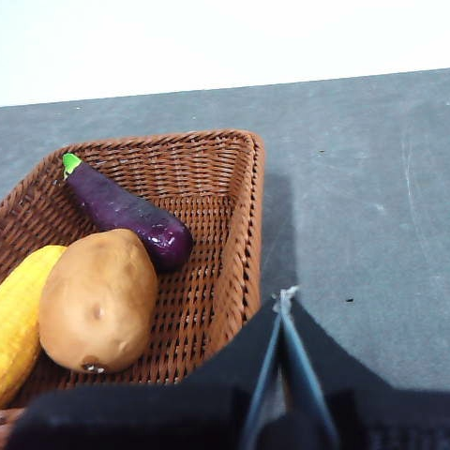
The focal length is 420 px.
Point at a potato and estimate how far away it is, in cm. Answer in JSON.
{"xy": [98, 303], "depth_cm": 21.9}
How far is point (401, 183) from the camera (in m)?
0.414
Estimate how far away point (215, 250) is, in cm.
33.4
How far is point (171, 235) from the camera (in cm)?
29.1
